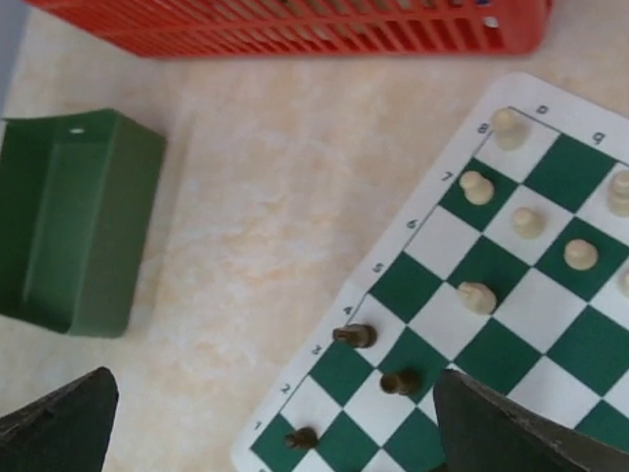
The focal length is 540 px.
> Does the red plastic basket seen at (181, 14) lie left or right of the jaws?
Left, no doubt.
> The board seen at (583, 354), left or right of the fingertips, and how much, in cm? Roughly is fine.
17 centimeters right, more or less.
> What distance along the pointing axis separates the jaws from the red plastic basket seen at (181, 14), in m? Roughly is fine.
The red plastic basket seen at (181, 14) is 0.33 meters ahead.
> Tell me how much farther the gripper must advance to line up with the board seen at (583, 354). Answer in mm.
89 millimeters along the approach axis.
